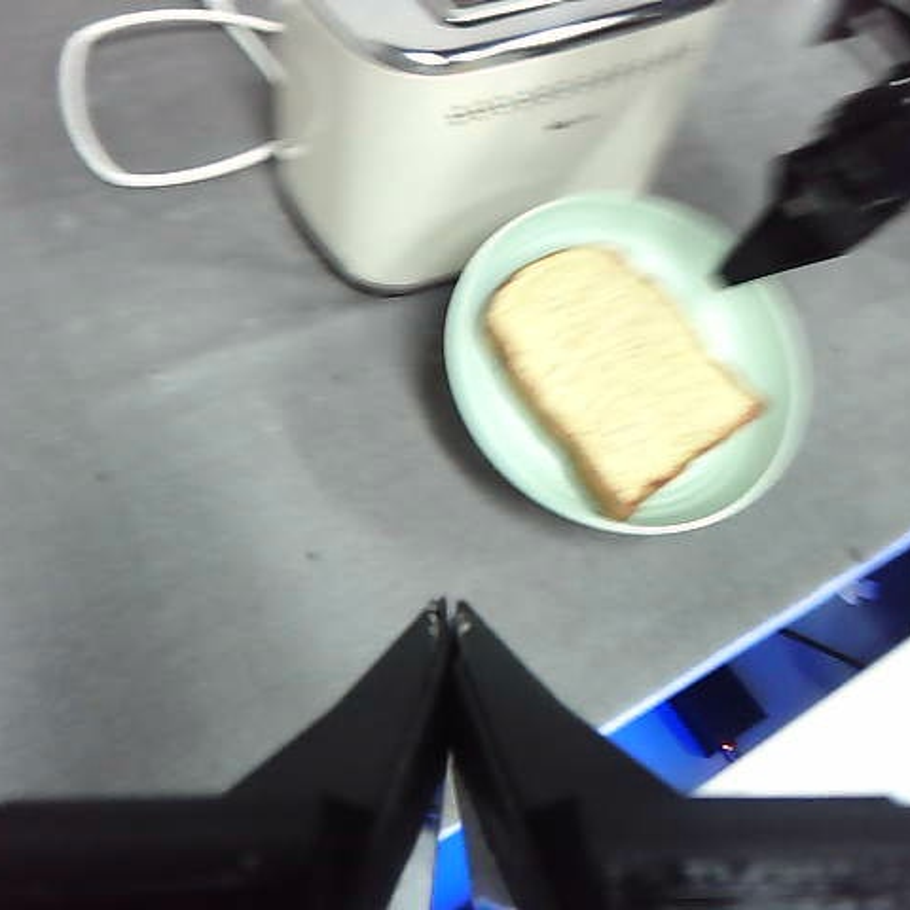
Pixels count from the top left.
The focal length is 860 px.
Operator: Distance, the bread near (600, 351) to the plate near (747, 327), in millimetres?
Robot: 101 millimetres
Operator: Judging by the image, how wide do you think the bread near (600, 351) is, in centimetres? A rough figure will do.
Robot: 16 centimetres
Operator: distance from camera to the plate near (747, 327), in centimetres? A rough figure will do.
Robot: 54 centimetres
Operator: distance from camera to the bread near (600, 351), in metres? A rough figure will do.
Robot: 0.51 metres
